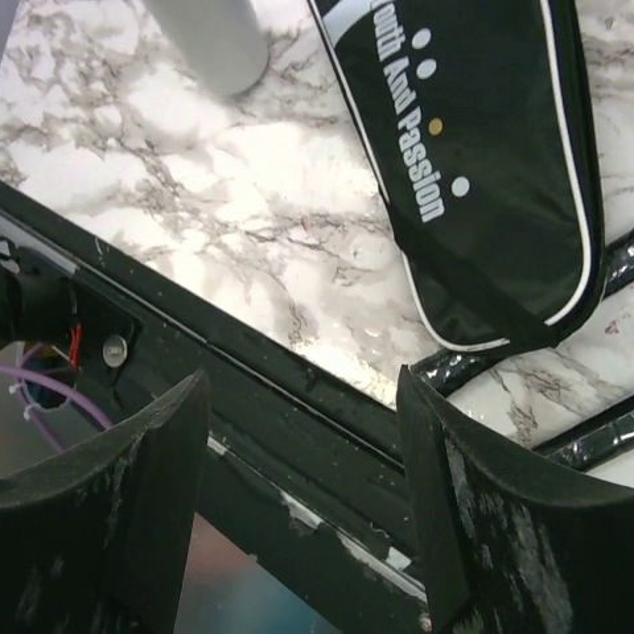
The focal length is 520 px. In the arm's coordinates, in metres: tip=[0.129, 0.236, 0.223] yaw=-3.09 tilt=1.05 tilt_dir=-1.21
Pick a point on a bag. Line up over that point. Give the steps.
Bag: pixel (468, 93)
Where the gripper would land: (456, 378)
Offset right in the picture ≈ 0.020 m
Offset up in the picture ≈ 0.159 m
Picture right, in the arm's axes = (cos(yaw), sin(yaw)) = (cos(-3.09), sin(-3.09)) = (-0.999, -0.052)
Picture up, in the arm's axes = (-sin(yaw), cos(yaw)) = (0.052, -0.999)
Move = offset right × picture right + offset up × picture up = 0.020 × (-0.999, -0.052) + 0.159 × (0.052, -0.999) = (-0.012, -0.160) m
Target = tip + move = (0.129, 0.236) + (-0.012, -0.160) = (0.117, 0.076) m
Length of the move = √((-0.012)² + (-0.160)²) = 0.160 m
Lined up before moving (within 0.02 m)? 0.160 ≥ 0.02, so no
